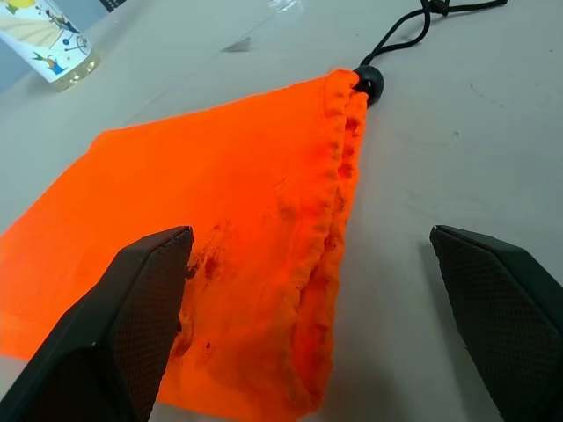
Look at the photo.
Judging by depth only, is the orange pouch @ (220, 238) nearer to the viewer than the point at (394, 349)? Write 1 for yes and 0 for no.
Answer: 0
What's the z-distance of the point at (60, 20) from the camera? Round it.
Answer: about 14 inches
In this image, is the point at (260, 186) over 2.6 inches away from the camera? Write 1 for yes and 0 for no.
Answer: 1
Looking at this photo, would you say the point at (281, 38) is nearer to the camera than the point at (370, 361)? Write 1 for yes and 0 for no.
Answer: 0
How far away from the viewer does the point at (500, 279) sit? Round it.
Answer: about 3 inches
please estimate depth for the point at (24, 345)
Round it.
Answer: about 5 inches
